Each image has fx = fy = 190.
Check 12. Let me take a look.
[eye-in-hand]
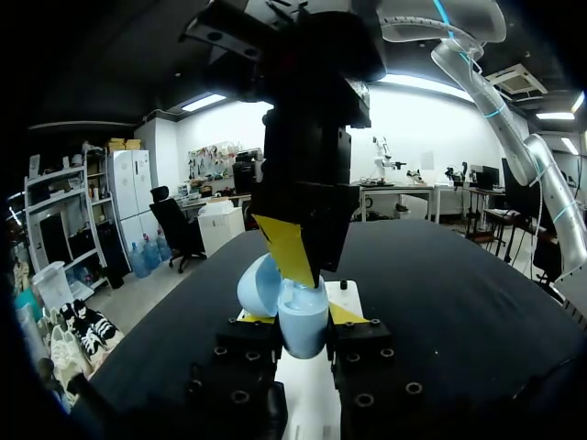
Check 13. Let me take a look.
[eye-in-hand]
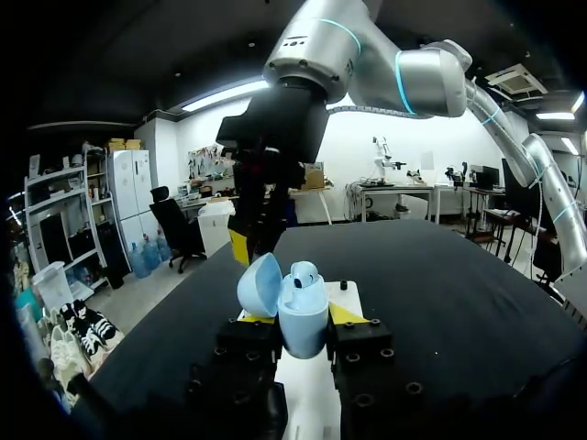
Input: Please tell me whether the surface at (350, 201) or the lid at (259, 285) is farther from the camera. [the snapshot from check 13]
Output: I think the surface at (350, 201).
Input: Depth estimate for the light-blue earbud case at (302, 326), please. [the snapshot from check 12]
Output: The camera is 0.08 m from the light-blue earbud case at (302, 326).
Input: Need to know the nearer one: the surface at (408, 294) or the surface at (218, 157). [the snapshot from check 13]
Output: The surface at (408, 294) is in front.
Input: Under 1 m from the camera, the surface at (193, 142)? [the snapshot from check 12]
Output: no
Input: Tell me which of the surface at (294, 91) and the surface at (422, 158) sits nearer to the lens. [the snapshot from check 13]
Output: the surface at (294, 91)
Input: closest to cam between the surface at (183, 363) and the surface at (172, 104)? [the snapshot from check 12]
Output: Closer: the surface at (183, 363)
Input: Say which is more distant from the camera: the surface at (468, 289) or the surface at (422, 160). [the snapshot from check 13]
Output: The surface at (422, 160) is further.
